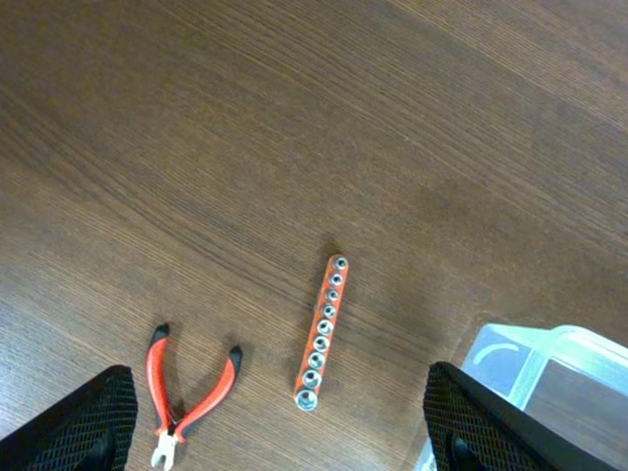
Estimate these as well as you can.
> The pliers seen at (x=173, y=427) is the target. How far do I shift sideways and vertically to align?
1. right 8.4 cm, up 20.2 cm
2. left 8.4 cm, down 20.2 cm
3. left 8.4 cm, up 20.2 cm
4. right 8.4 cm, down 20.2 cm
2.
